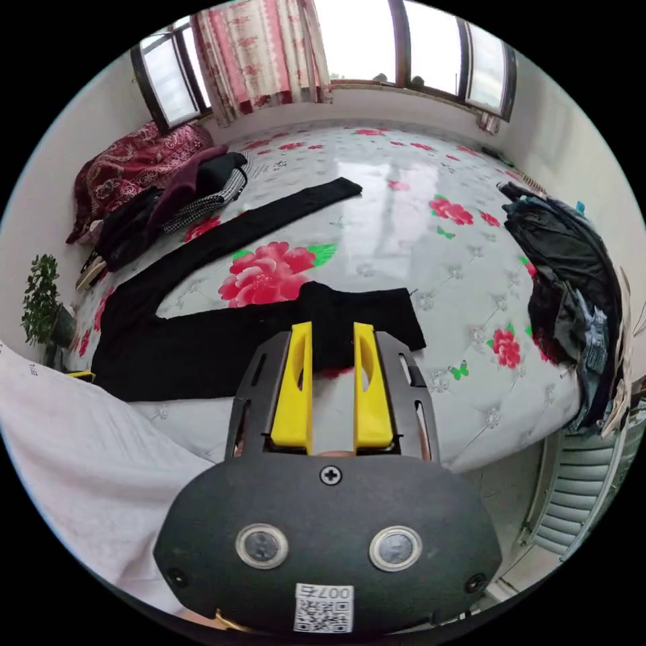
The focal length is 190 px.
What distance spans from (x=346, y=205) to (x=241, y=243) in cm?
31.8

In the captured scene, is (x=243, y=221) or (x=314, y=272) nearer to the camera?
(x=314, y=272)

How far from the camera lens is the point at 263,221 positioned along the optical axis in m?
0.475

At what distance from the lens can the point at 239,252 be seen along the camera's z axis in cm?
44.4

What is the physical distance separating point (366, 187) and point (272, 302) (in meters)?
0.516

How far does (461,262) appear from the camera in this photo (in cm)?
36.9

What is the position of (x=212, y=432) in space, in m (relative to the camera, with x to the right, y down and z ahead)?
(-0.200, 0.184, 0.274)

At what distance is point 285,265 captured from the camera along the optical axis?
0.403 m

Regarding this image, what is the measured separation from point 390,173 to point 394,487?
884 mm

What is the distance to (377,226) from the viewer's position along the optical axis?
432mm

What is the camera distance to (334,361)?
0.992 feet

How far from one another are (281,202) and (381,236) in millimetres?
338

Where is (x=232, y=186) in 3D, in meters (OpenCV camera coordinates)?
(-0.361, -0.565, 0.570)

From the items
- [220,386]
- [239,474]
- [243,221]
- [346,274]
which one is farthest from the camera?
[243,221]

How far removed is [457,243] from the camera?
1.290ft

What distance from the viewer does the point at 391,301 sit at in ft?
1.106

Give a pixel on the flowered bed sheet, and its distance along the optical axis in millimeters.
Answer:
(416,175), 563 millimeters

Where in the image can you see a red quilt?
(127, 169)

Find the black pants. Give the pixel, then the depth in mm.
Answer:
(201,350), 336 mm

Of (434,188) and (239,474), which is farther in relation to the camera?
(434,188)
